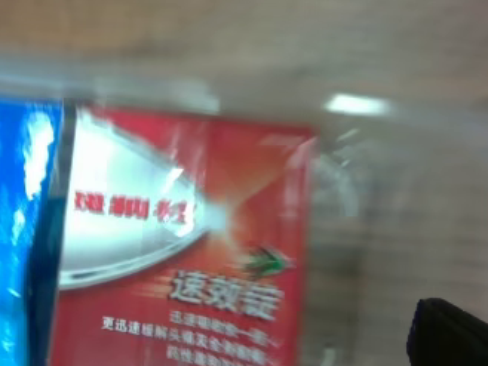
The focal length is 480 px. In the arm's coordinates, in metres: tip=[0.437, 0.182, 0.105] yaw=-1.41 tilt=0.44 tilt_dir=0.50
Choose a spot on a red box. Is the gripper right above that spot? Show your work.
Red box: pixel (175, 323)
Where the gripper would land: (195, 274)
Offset right in the image ≈ -0.005 m
Offset up in the image ≈ -0.014 m
Image right, in the arm's axes = (cos(yaw), sin(yaw)) = (cos(-1.41), sin(-1.41)) = (0.160, -0.987)
Image up, in the arm's axes = (-sin(yaw), cos(yaw)) = (0.987, 0.160)
Move = offset right × image right + offset up × image up = -0.005 × (0.160, -0.987) + (-0.014) × (0.987, 0.160) = (-0.015, 0.003) m
New position = tip + move = (0.437, 0.182) + (-0.015, 0.003) = (0.422, 0.185) m
Distance to move = √((-0.015)² + 0.003²) = 0.015 m
Lined up (within 0.02 m)? 0.015 < 0.02, so yes
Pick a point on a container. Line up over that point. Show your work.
Container: pixel (430, 208)
Where the gripper would land: (195, 274)
Offset right in the image ≈ 0.086 m
Offset up in the image ≈ 0.010 m
Image right, in the arm's axes = (cos(yaw), sin(yaw)) = (cos(-1.41), sin(-1.41)) = (0.160, -0.987)
Image up, in the arm's axes = (-sin(yaw), cos(yaw)) = (0.987, 0.160)
Move = offset right × image right + offset up × image up = 0.086 × (0.160, -0.987) + 0.010 × (0.987, 0.160) = (0.024, -0.083) m
New position = tip + move = (0.437, 0.182) + (0.024, -0.083) = (0.461, 0.099) m
Distance to move = √(0.024² + (-0.083)²) = 0.086 m
Lined up before the move (within 0.02 m)? 0.086 ≥ 0.02, so no
